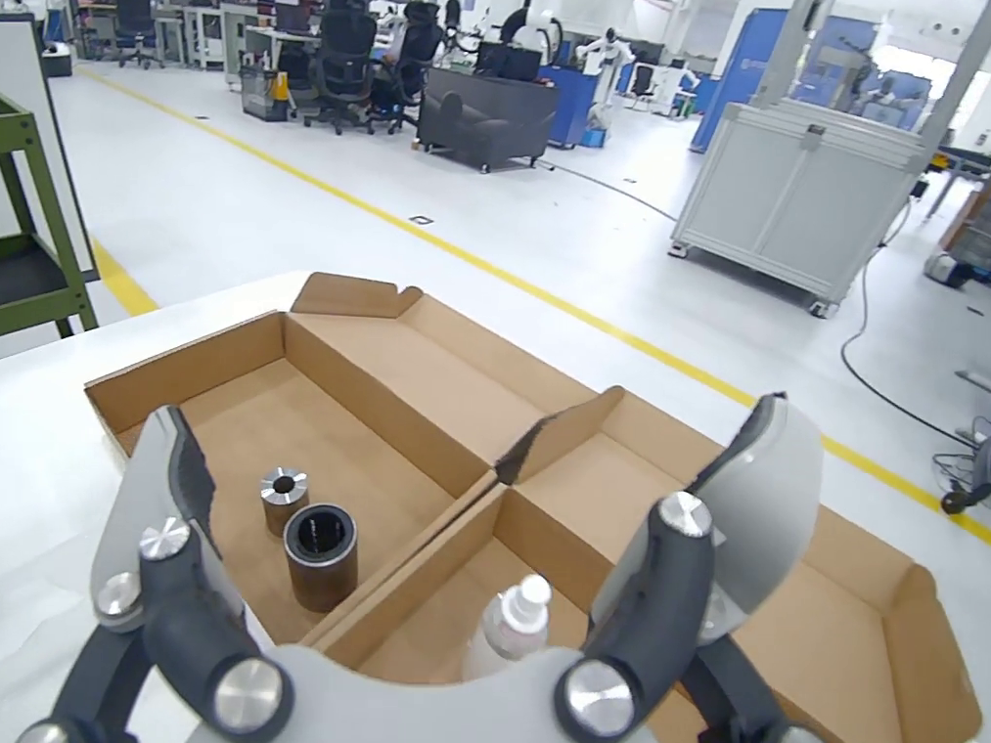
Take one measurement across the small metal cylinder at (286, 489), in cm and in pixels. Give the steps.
Actual size ≈ 4.6 cm
Edge pixels: (265, 517), (300, 472)
Size in pixels = sqrt((300 - 265)^2 + (517 - 472)^2) = 57 px
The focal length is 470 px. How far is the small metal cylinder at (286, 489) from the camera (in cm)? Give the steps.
Distance from the camera = focal length * actual size / size in pixels = 470 * 4.6 / 57 = 37.9 cm
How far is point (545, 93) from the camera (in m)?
3.299
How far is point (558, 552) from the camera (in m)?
0.375
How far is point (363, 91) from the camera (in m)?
3.933
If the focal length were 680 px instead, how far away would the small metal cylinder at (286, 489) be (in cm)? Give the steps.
Distance from the camera = focal length * actual size / size in pixels = 680 * 4.6 / 57 = 54.9 cm
